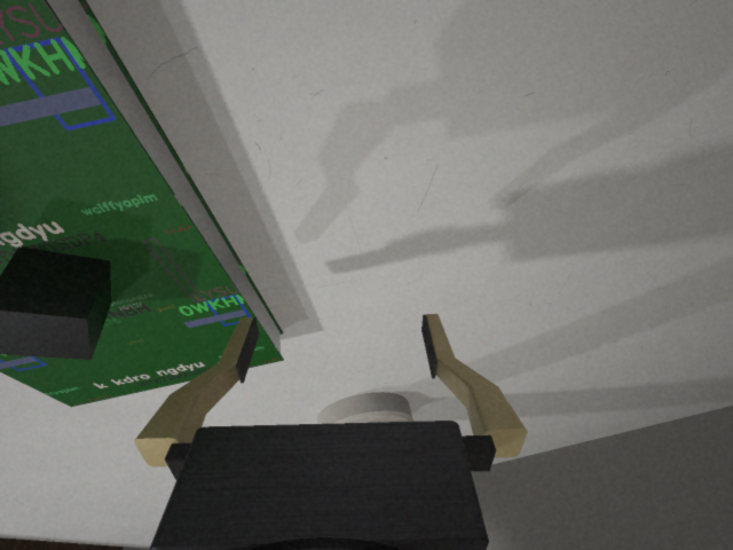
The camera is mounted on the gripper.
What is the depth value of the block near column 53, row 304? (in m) roughly 0.126 m
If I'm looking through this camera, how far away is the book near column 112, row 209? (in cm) roughly 12.9 cm
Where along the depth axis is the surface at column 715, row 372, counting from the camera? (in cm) roughly 44.9 cm
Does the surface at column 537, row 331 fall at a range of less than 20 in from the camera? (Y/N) Y
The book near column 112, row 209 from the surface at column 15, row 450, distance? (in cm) roughly 30.5 cm
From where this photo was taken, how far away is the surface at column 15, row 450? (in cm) roughly 29.8 cm
